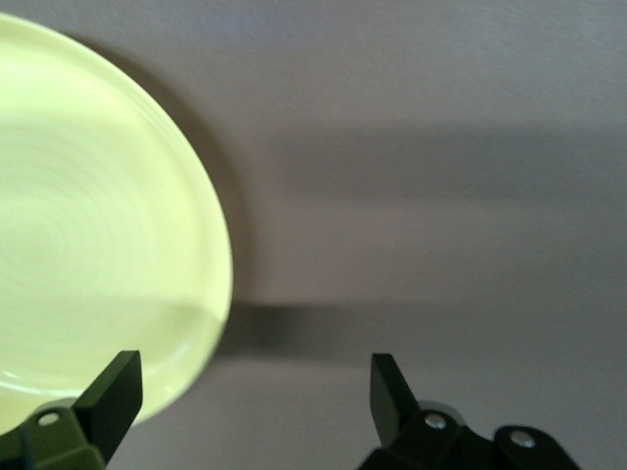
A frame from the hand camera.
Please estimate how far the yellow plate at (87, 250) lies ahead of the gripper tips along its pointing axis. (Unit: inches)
Around 0.8 in
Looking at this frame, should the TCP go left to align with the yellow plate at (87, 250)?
Yes
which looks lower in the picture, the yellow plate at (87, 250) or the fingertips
The fingertips
